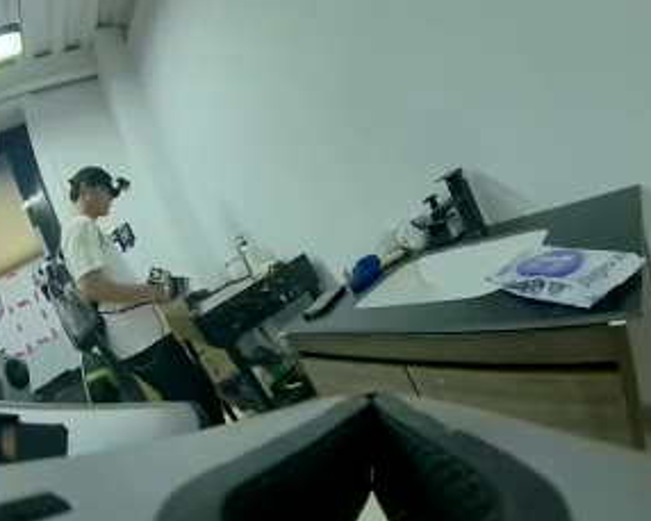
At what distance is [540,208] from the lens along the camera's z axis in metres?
0.724

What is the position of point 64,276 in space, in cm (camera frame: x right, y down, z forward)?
(-113.6, 8.6, 134.3)

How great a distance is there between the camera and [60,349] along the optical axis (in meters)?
2.148

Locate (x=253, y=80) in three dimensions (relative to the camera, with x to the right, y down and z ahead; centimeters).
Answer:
(-30.5, -71.9, 127.8)

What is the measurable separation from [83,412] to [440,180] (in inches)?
33.57

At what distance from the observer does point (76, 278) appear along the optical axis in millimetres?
1296

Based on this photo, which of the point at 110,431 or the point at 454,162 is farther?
the point at 454,162

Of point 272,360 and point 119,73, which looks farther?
point 119,73

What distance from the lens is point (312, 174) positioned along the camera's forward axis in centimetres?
126.1

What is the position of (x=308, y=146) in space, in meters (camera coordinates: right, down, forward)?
(-0.068, -0.414, 1.212)

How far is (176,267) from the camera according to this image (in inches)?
90.90

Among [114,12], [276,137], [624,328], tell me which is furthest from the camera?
[114,12]

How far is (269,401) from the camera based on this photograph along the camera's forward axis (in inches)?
51.63

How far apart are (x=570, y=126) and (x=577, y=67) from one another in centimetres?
12.9

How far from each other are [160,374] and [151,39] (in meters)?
1.914

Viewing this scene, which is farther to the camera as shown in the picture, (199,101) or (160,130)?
(160,130)

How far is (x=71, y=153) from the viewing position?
211.6 centimetres

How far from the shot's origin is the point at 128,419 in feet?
0.404

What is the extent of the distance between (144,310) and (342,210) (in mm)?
973

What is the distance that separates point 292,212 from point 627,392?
51.43 inches

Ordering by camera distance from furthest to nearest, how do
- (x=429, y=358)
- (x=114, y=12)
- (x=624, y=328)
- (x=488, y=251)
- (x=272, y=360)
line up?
1. (x=114, y=12)
2. (x=272, y=360)
3. (x=488, y=251)
4. (x=429, y=358)
5. (x=624, y=328)

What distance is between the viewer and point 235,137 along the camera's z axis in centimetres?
154.5

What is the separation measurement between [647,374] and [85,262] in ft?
5.665
